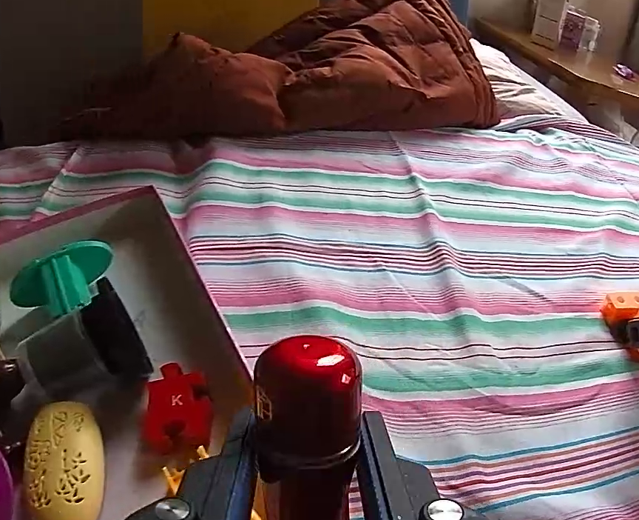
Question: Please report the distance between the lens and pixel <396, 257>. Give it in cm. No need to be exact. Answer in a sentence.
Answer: Pixel <396, 257> sits 35cm from the camera.

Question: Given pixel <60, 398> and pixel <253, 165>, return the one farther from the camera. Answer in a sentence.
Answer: Between pixel <60, 398> and pixel <253, 165>, the object deeper in the scene is pixel <253, 165>.

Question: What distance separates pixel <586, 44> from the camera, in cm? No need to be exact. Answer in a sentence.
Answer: The z-distance from the camera to pixel <586, 44> is 124cm.

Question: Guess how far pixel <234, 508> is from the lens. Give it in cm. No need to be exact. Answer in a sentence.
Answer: From the viewpoint of this photo, pixel <234, 508> is 8cm away.

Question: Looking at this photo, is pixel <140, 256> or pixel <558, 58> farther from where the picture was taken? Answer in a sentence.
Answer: Depth comparison of pixel <140, 256> and pixel <558, 58>: the farther is pixel <558, 58>.

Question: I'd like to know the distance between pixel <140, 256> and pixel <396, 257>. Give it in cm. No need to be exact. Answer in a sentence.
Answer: Measured in 3D, the distance from pixel <140, 256> to pixel <396, 257> is 19cm.

